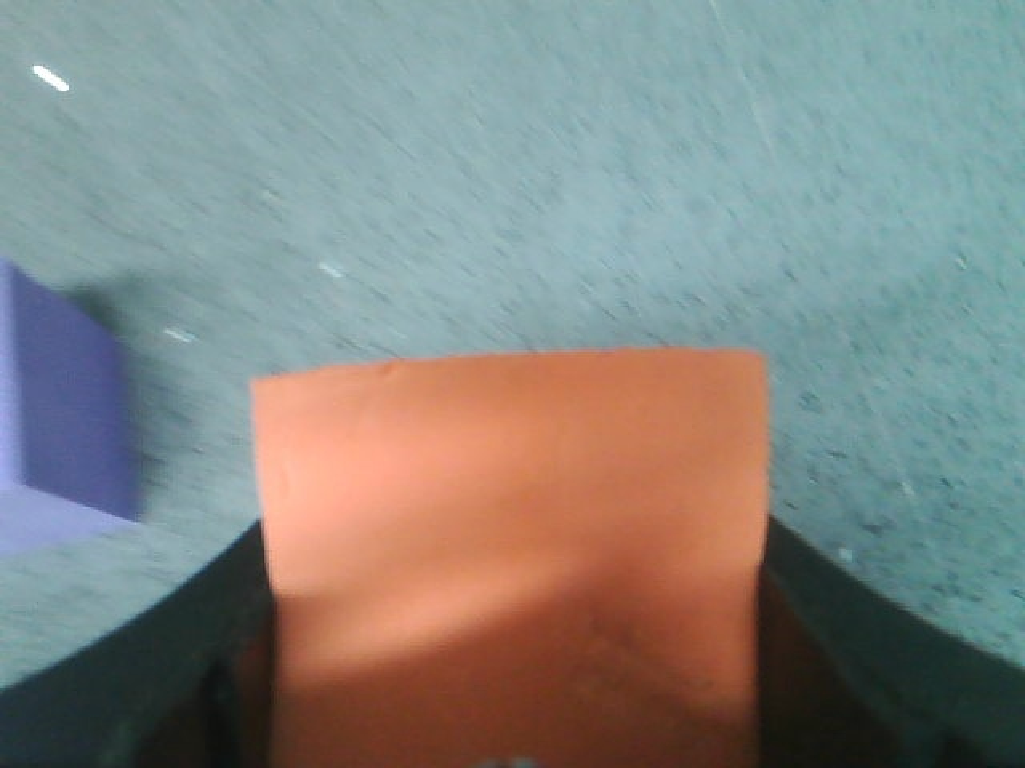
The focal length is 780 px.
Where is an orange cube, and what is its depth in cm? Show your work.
Pixel: (513, 552)
Edge pixels: (268, 558), (761, 558)
Size in the image = 761 - 268 = 493 px
Physical size ~ 5.4 cm
Depth = focal length * physical size / size in the image = 780 * 5.4 / 493 = 8.5 cm
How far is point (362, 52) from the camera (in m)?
0.293
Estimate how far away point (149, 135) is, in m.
0.282
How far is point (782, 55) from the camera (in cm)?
28.6
